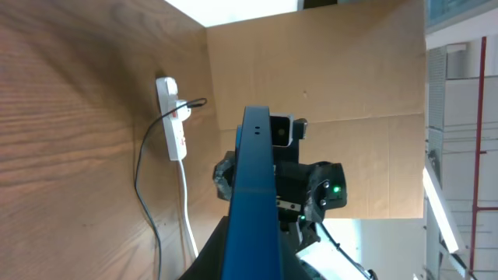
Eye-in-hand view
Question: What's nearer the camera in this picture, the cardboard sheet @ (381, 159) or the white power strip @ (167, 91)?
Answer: the white power strip

